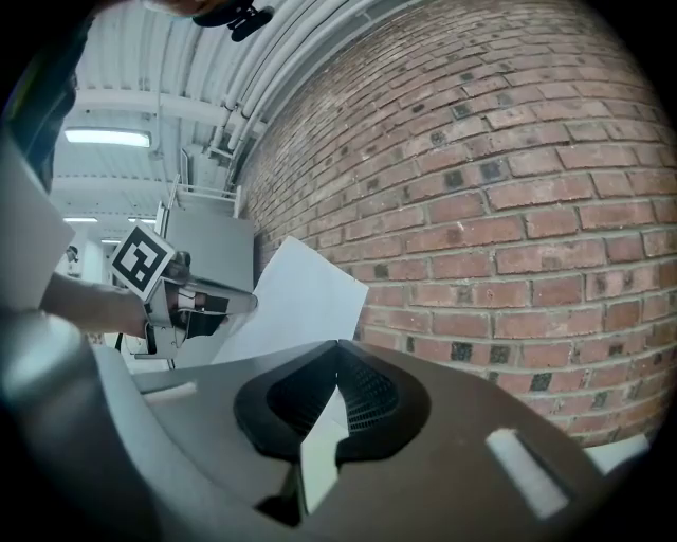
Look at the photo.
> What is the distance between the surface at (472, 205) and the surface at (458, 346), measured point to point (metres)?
About 0.278 m
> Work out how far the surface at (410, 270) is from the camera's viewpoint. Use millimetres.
About 334 mm
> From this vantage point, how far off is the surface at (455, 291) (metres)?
About 0.269 m
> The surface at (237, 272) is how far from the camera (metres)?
About 0.817 m
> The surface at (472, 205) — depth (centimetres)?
About 24.3 cm
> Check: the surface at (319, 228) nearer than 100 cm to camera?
Yep
